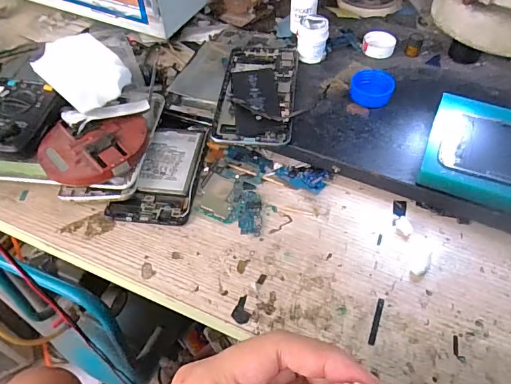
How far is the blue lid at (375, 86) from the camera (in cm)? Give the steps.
Edges: (349, 88), (395, 88)
Actual size parallel to the image plane: about 4.5 cm
Size in the image = 395 - 349 = 46 px
Focal length: about 420 px
Depth = focal length * actual size / size in the image = 420 * 4.5 / 46 = 41.1 cm
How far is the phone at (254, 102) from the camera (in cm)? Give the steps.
Edges: (255, 45), (255, 145)
Actual size parallel to the image plane: about 10.1 cm
Size in the image = 145 - 45 = 100 px
Depth = focal length * actual size / size in the image = 420 * 10.1 / 100 = 42.4 cm
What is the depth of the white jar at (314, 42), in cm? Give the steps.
Edges: (312, 15), (312, 64)
Actual size parallel to the image plane: about 5.3 cm
Size in the image = 64 - 15 = 49 px
Depth = focal length * actual size / size in the image = 420 * 5.3 / 49 = 45.4 cm
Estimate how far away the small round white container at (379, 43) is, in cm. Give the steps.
Edges: (362, 44), (396, 44)
Actual size parallel to the image plane: about 3.8 cm
Size in the image = 396 - 362 = 34 px
Depth = focal length * actual size / size in the image = 420 * 3.8 / 34 = 46.9 cm
